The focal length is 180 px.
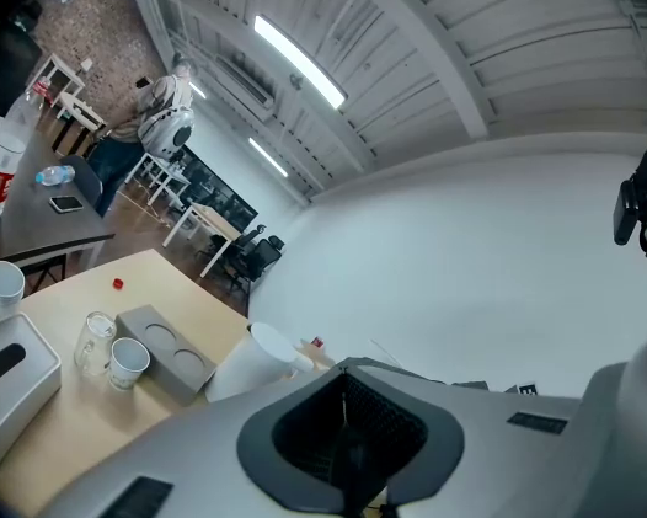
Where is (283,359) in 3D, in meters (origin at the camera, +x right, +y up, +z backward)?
(-0.092, -0.220, -0.375)

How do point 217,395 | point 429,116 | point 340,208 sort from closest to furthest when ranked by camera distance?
point 217,395
point 429,116
point 340,208

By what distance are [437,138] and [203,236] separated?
4.293 meters

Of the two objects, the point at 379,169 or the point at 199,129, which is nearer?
the point at 379,169

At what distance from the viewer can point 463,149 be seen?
1.103m

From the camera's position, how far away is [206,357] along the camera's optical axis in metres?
0.399

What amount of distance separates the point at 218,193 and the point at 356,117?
11.591 feet

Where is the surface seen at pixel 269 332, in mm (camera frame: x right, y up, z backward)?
(-136, -183, -440)

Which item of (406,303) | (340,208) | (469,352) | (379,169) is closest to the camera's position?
(469,352)

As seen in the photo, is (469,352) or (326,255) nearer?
(469,352)

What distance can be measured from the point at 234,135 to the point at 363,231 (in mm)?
4248

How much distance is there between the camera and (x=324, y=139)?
3.046 metres

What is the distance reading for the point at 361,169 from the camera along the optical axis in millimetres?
2549

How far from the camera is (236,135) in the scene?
3819 mm

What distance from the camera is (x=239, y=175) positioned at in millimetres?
4184

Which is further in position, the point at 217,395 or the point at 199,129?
the point at 199,129

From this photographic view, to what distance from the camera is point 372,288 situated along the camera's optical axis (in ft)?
3.560

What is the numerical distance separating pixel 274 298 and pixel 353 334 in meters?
1.443

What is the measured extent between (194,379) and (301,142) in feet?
14.087

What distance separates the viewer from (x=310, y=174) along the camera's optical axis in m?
3.985

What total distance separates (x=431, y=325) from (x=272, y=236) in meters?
3.161

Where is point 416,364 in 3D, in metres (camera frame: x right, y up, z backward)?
(0.351, -0.408, -0.595)

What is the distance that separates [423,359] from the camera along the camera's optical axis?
587 mm
